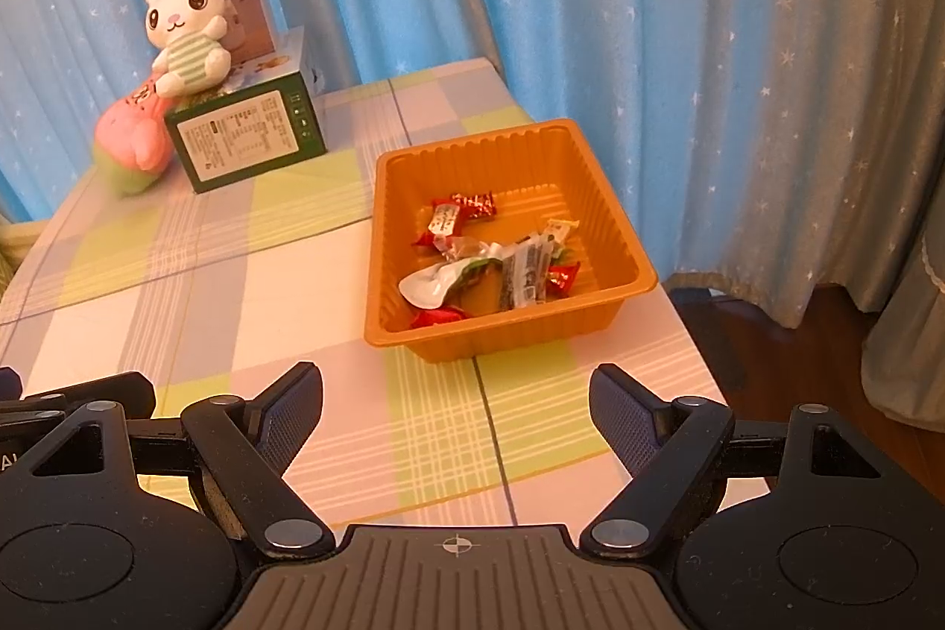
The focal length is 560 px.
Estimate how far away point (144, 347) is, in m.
0.523
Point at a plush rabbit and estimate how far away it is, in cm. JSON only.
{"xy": [186, 17], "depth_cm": 65.1}
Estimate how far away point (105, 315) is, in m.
0.575
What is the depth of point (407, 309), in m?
0.469
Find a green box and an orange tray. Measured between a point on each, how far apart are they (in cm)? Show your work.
Green box: pixel (253, 125), depth ≈ 71.7 cm
Orange tray: pixel (542, 172), depth ≈ 60.9 cm
Gap across the image ≈ 38.0 cm
Depth gap = 71.7 − 60.9 = 10.8 cm
Distance = √(gap across the image² + depth gap²) = √(38.0² + 10.8²) = 39.5 cm
